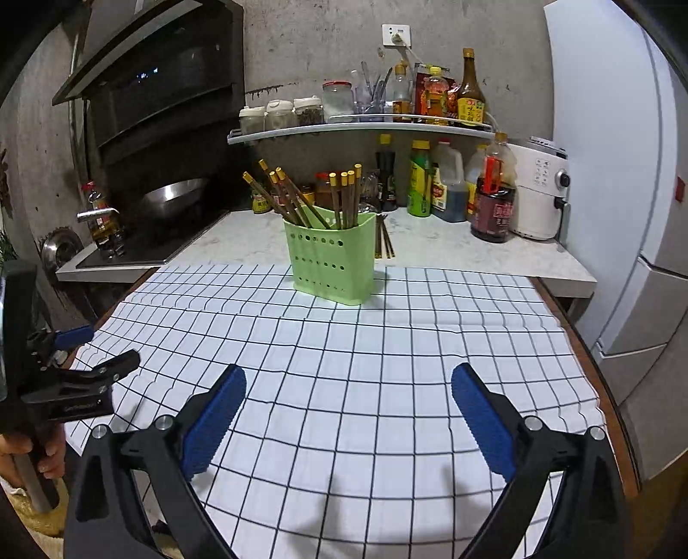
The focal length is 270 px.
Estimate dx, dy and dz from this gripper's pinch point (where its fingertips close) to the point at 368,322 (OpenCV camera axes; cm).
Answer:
(3.0, 0.6, 26.4)

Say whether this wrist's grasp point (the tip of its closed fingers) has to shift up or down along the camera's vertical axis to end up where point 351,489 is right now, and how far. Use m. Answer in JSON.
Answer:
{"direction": "down", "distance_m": 0.148}

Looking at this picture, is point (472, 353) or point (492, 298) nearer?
point (472, 353)

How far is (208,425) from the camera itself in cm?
7.3

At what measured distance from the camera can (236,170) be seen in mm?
830

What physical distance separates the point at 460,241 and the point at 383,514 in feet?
2.051

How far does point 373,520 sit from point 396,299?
0.339 m

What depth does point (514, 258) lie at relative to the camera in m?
0.557

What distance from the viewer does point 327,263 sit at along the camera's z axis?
417mm

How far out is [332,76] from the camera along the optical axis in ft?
2.058

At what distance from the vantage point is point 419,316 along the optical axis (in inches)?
15.63

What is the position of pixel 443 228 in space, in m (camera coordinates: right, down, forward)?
(0.276, -0.189, 0.708)

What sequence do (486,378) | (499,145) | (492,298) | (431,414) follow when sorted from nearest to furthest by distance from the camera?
(431,414), (486,378), (492,298), (499,145)

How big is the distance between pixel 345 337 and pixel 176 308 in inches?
13.10

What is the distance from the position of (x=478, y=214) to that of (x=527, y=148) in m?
0.254

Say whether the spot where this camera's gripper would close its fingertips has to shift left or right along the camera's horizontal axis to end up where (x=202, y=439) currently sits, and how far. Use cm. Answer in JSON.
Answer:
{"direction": "left", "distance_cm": 4.9}

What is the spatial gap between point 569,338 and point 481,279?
21.6cm

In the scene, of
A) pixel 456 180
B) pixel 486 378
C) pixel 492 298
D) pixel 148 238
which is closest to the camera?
pixel 486 378

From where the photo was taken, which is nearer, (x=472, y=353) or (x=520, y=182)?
(x=472, y=353)

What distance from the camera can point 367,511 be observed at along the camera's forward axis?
0.591 feet

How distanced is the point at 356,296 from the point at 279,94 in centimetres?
75.0

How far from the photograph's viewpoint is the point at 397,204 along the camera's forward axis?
0.853m

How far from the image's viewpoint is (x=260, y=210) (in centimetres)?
87.0

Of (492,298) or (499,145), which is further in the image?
(499,145)

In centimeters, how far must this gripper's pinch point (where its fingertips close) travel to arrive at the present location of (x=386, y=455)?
16.3

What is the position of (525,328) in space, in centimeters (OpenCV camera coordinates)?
(29.0, 5.6, 35.8)

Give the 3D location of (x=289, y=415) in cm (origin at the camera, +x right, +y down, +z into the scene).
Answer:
(-6.5, 13.6, 27.1)
